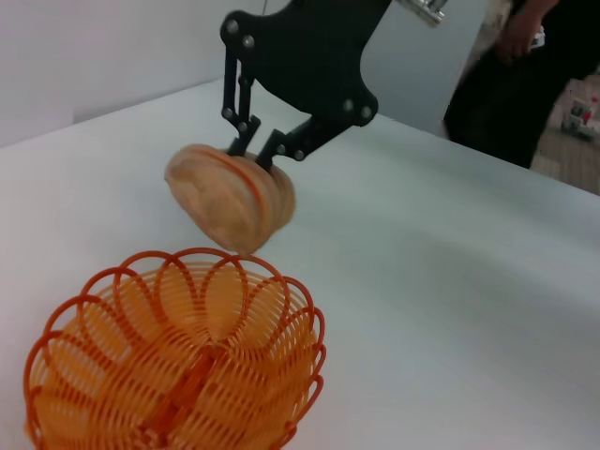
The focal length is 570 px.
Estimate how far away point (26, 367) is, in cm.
24.9
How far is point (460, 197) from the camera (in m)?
0.65
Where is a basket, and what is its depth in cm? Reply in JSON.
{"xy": [179, 366], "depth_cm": 31.4}
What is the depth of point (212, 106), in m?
0.72
